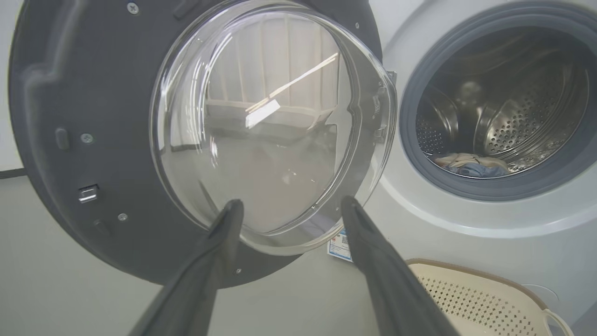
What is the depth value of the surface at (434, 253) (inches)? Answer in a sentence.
Its depth is about 19.8 in.
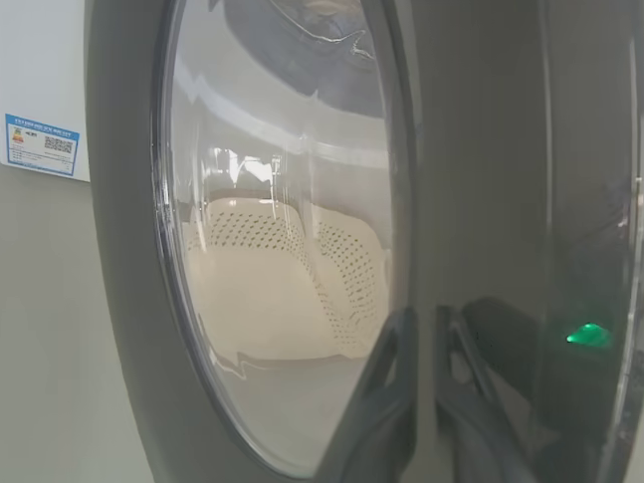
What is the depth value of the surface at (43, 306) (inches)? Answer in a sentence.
Its depth is about 25.6 in.
